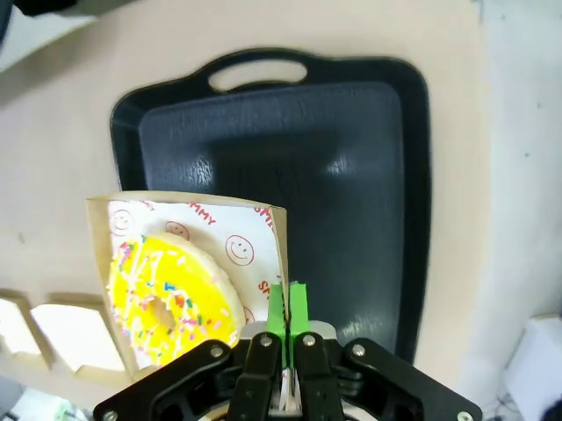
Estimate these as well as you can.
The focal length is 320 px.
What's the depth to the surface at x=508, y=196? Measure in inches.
45.0 inches

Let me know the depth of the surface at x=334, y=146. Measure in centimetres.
27.8 centimetres

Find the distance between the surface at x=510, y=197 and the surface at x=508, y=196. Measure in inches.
0.4 inches

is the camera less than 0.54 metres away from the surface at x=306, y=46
Yes

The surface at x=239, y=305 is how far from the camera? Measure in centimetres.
16.5 centimetres

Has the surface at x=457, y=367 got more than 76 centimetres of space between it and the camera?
No

